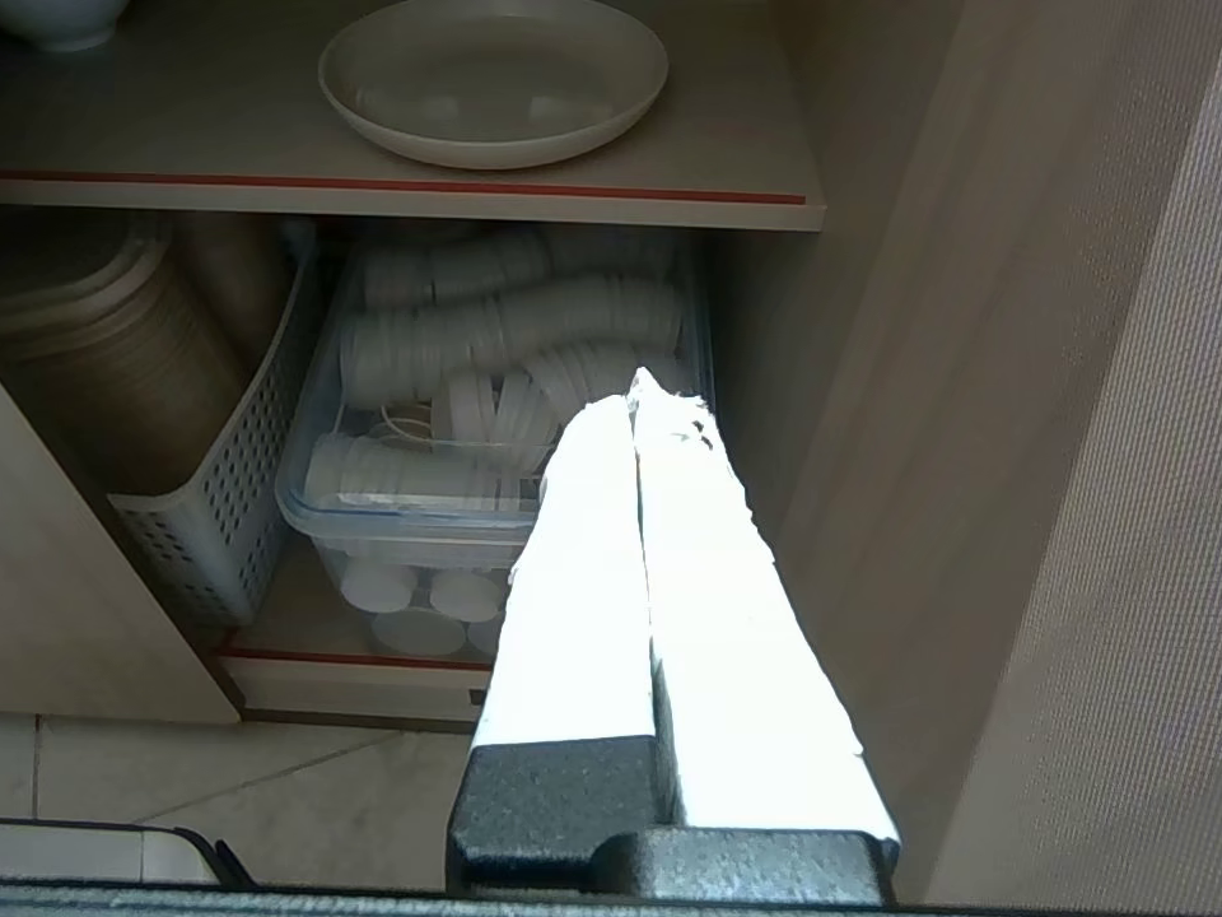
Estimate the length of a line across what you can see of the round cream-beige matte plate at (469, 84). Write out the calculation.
Real size ~ 19.7 cm
Edge pixels: (321, 84), (662, 84)
Size in pixels = 662 - 321 = 341 px
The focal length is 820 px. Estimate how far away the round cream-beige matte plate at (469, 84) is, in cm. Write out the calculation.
Depth = focal length * real size / size in pixels = 820 * 19.7 / 341 = 47.4 cm
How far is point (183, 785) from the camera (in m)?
0.721
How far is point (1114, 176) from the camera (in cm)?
19.5
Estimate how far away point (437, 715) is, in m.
0.703
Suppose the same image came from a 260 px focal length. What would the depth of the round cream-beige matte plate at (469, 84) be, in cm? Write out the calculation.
Depth = focal length * real size / size in pixels = 260 * 19.7 / 341 = 15.0 cm
